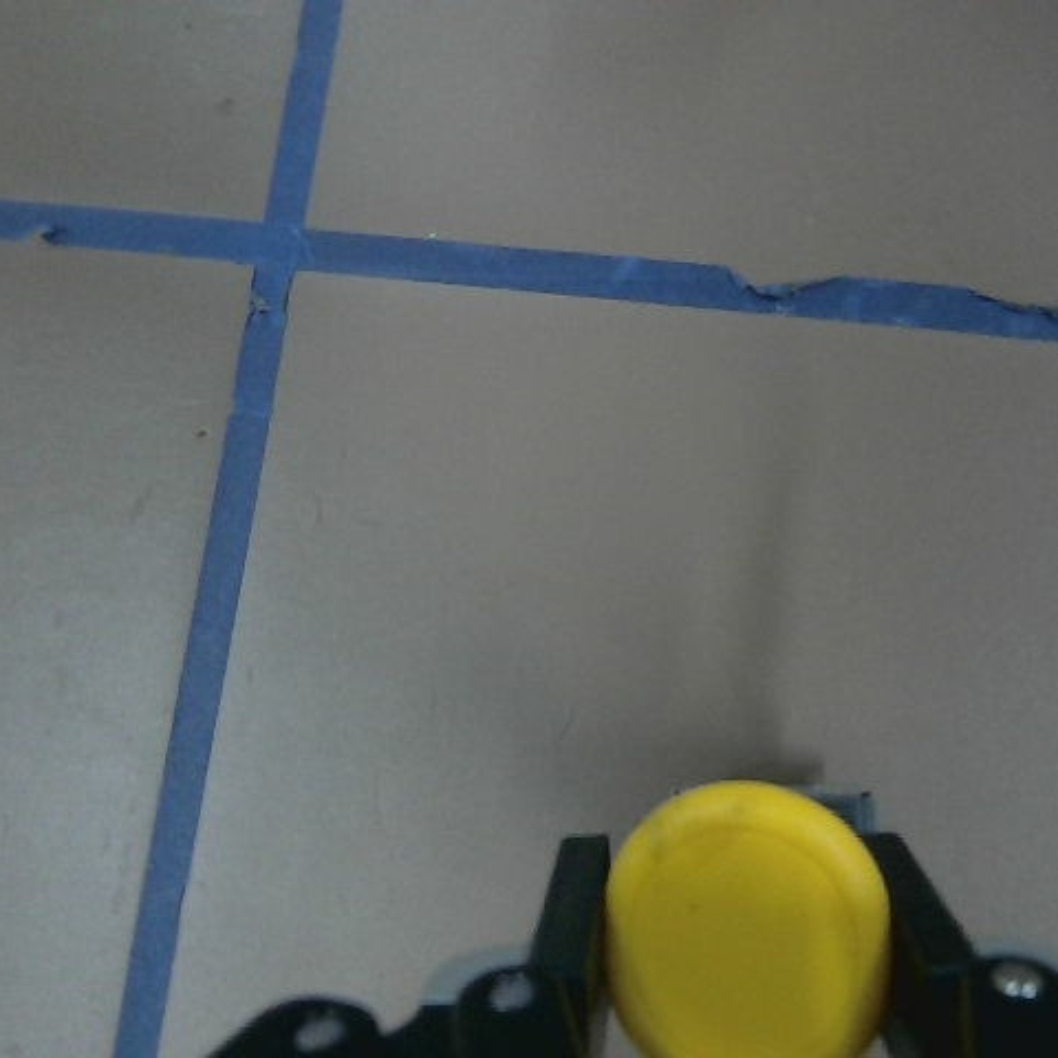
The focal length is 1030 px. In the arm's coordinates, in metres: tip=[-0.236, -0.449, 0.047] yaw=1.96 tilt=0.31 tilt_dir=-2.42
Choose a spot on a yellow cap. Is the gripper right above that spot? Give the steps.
Yellow cap: at (754, 913)
Going straight down, the gripper lands at: (730, 897)
Error right in the image ~ 0.004 m
Error up in the image ~ 0.003 m
Image right, in the arm's axes = (cos(yaw), sin(yaw)) = (cos(1.96), sin(1.96)) = (-0.379, 0.925)
Image up, in the arm's axes = (-sin(yaw), cos(yaw)) = (-0.925, -0.379)
Move = error right * image right + error up * image up = 0.004 * (-0.379, 0.925) + 0.003 * (-0.925, -0.379) = (-0.004, 0.003) m
New position = tip + move = (-0.236, -0.449) + (-0.004, 0.003) = (-0.240, -0.446) m
Length of the move = sqrt((-0.004)**2 + 0.003**2) = 0.005 m
Lined up (within 0.02 m)? 0.005 < 0.02, so yes
